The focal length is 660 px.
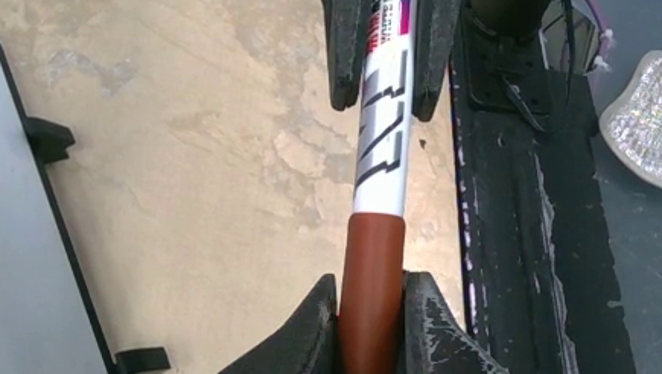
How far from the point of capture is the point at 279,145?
46.9 centimetres

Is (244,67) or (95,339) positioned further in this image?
(244,67)

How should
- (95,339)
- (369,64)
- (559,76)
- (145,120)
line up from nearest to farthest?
(369,64), (95,339), (145,120), (559,76)

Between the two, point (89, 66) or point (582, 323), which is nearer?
point (582, 323)

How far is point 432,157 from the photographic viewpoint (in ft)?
1.59

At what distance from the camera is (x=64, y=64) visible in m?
0.47

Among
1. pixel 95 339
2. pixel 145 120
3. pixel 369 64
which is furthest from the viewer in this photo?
pixel 145 120

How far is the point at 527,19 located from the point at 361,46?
16.98 inches

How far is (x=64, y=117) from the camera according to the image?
452 mm

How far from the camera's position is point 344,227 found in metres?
0.44

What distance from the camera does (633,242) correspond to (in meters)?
0.46

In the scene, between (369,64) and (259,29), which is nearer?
(369,64)

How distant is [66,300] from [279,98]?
0.690ft

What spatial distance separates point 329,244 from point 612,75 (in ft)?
1.01

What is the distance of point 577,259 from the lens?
44.8 cm

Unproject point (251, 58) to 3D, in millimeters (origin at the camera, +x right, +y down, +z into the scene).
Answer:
(-58, -97, 505)

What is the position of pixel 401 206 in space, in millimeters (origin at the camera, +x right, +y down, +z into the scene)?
(14, 4, 123)

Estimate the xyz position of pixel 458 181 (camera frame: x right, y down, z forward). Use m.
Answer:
(0.095, -0.004, 0.476)

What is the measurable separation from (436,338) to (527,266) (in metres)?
0.36

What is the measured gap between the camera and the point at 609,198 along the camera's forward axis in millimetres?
482

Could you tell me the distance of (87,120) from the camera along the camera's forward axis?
0.45 m

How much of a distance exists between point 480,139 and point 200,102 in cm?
20.8

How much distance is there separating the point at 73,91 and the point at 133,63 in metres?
0.05
